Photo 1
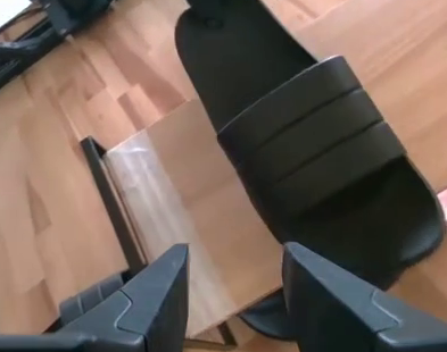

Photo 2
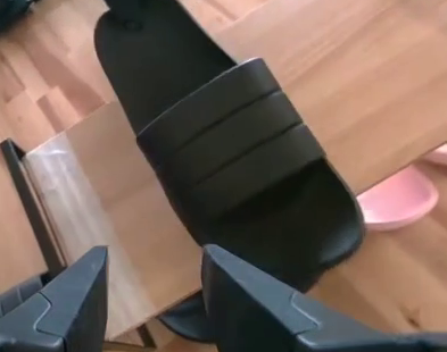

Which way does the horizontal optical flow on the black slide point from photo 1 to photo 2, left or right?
Left.
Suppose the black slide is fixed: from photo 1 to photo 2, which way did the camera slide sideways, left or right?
Right.
